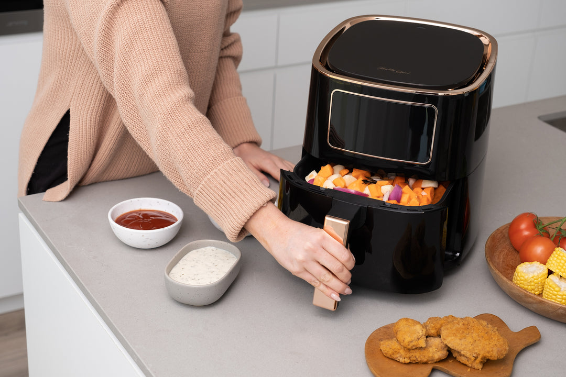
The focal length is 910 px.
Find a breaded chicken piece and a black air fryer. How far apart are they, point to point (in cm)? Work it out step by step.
Breaded chicken piece: pixel (474, 341), depth ≈ 116.3 cm
Black air fryer: pixel (398, 133), depth ≈ 127.8 cm
Offset across the image ≈ 28.4 cm
Depth offset = 127.8 − 116.3 = 11.5 cm
Distance = √(offset across the image² + depth offset²) = √(28.4² + 11.5²) = 30.6 cm
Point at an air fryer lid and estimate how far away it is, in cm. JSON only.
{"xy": [407, 54], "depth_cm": 133.5}
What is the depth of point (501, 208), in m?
1.562
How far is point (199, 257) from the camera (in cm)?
132.1
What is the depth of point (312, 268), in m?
1.219
